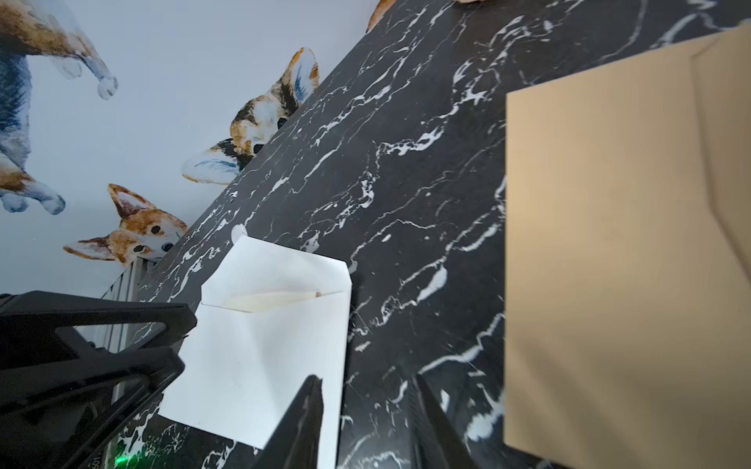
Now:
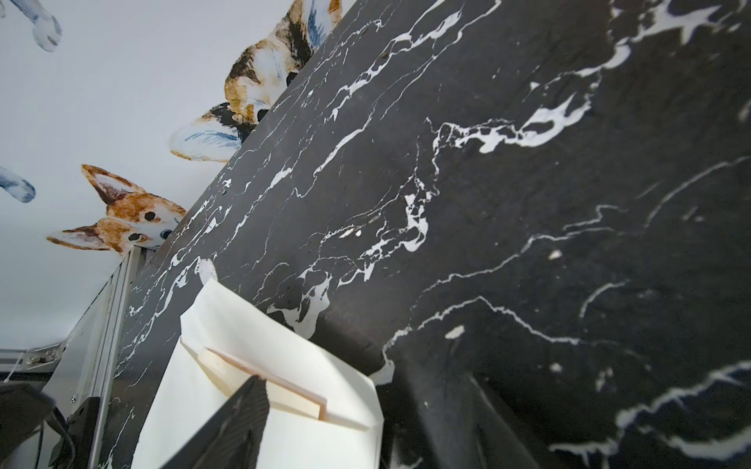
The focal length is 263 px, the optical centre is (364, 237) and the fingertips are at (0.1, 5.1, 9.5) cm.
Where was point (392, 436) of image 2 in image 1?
[357, 293]
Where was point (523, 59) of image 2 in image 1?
[418, 110]
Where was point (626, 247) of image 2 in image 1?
[452, 185]
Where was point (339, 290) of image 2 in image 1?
[324, 237]
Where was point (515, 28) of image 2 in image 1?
[415, 95]
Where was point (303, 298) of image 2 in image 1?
[301, 247]
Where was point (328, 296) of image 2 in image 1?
[317, 242]
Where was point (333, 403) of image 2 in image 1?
[323, 288]
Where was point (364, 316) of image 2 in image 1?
[339, 245]
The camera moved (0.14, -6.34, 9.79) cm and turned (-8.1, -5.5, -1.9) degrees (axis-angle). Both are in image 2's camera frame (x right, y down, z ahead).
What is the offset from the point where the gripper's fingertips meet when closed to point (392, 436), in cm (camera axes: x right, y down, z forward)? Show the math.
In image 1: (357, 293)
Lens distortion: small
With the camera's turn undone = (357, 293) rotated by (8.1, 5.5, 1.9) degrees = (381, 255)
Disparity in y = 255 − 436 = -181 px
Pixels from centre = 255 − 237 = 18 px
Depth = (focal length × move down − pixels from centre × move ahead) / disparity = (263 × (-6.34) − 18 × 9.79) / (-181) = (-1667.42 − 176.22) / (-181) = -1843.64 / (-181) = 10.2 cm
Right of the camera ≈ 1.1 cm
Down from the camera ≈ 7.2 cm
From the fingertips = (right, down, depth) − fingertips = (1.1, 7.2, 10.2) − (0.1, 5.1, 9.5) = (1.0, 2.1, 0.7) cm
Between the fingers? no
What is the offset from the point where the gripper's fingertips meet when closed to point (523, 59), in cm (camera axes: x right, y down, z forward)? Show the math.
In image 1: (418, 110)
Lens distortion: small
With the camera's turn undone = (418, 110) rotated by (8.1, 5.5, 1.9) degrees = (456, 59)
Disparity in x = 456 − 523 = -67 px
Pixels from centre = 456 − 364 = 92 px
Depth = (focal length × move right − pixels from centre × move ahead) / disparity = (263 × 0.14 − 92 × 9.79) / (-67) = (36.82 − 900.68) / (-67) = -863.86 / (-67) = 12.9 cm
Right of the camera ≈ 7.8 cm
Down from the camera ≈ -8.2 cm
From the fingertips = (right, down, depth) − fingertips = (7.8, -8.2, 12.9) − (0.1, 5.1, 9.5) = (7.7, -13.3, 3.4) cm
Between the fingers? no
